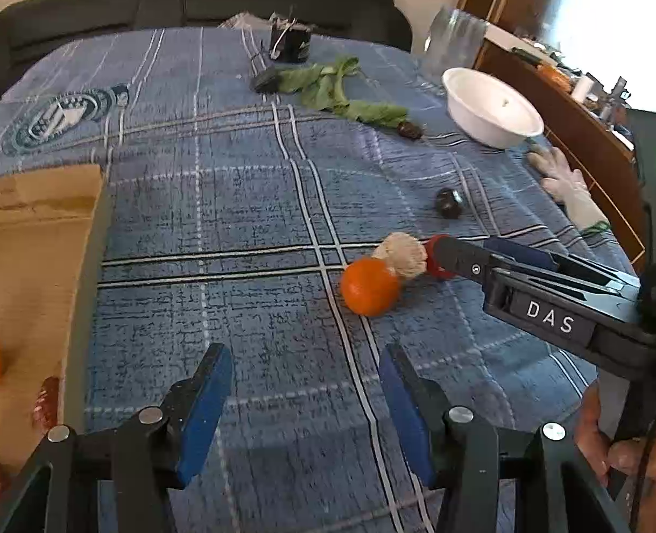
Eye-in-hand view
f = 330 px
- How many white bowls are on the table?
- One
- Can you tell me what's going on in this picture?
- Black grippers, one labelled DAS and another with blue pads, reach over a table with a blue plaid cloth holding small food-like items, a white bowl and a cardboard box.
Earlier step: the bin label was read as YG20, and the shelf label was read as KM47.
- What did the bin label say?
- YG20
- I want to know how far the cardboard tray at (84, 272) is from the camera.
- 0.125 metres.
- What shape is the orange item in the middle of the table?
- Round, like a ball
- What's the camera depth reading for point (294, 499)?
- 0.118 metres.
- Need to know the nearer one: point (153, 98) or point (150, 378).
- Point (150, 378).
